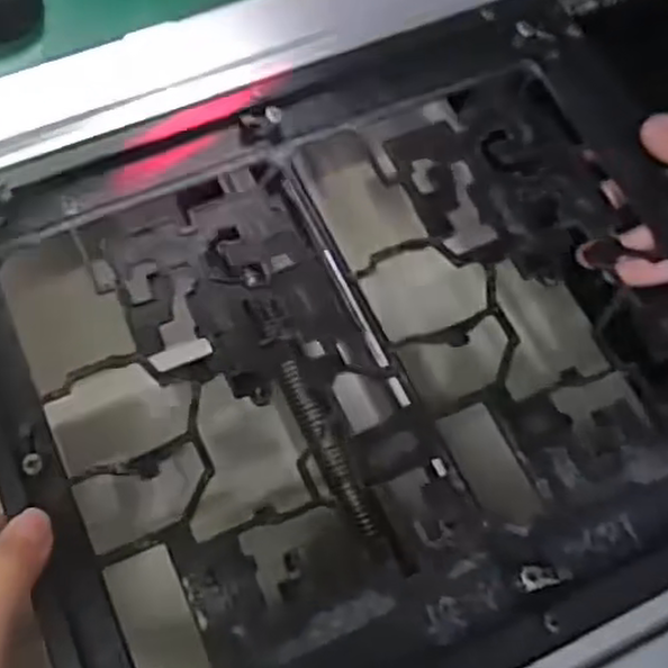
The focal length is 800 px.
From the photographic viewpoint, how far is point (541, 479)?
1.156 feet

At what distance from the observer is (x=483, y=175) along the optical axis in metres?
0.40

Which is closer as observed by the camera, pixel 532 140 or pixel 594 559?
pixel 594 559

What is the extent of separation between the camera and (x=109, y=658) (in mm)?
295

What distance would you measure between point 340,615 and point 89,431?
179 millimetres

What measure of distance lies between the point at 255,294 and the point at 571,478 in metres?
0.15

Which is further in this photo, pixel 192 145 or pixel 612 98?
pixel 612 98

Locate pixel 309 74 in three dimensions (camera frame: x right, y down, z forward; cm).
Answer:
(-1.3, -12.6, 38.3)

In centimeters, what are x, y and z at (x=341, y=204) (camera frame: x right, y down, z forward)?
(0.2, -8.0, 49.4)

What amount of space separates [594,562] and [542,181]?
0.17 meters

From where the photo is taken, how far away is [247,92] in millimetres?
375

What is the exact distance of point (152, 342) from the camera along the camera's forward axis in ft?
1.11

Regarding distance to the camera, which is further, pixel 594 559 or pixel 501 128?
pixel 501 128

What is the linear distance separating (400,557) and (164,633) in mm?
95

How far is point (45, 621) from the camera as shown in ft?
0.94

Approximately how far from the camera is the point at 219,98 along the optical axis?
375 mm

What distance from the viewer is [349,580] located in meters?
0.32

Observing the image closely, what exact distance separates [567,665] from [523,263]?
163mm

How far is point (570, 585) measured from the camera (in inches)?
12.98

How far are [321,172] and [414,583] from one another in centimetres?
26.5

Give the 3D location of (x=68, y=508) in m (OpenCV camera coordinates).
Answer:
(-0.103, 0.067, 0.304)
